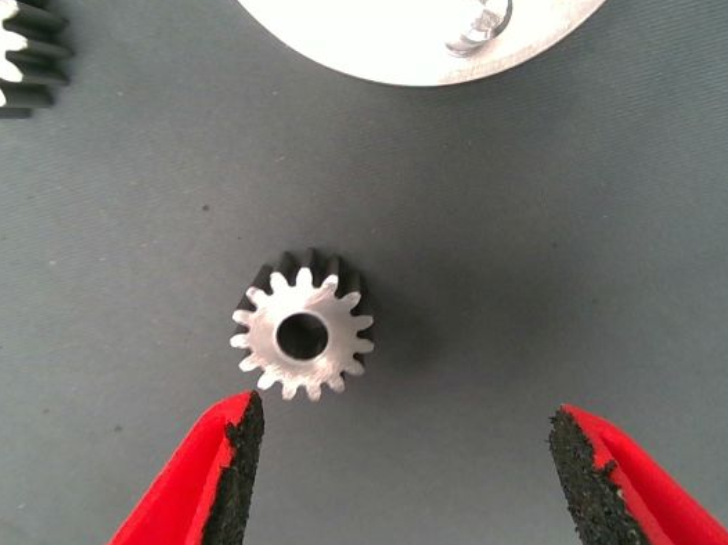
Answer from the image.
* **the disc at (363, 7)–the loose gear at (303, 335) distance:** 93 millimetres
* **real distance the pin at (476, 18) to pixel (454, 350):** 103 millimetres
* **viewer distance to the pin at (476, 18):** 142 millimetres
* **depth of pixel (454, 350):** 186 millimetres
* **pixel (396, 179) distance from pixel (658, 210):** 84 millimetres
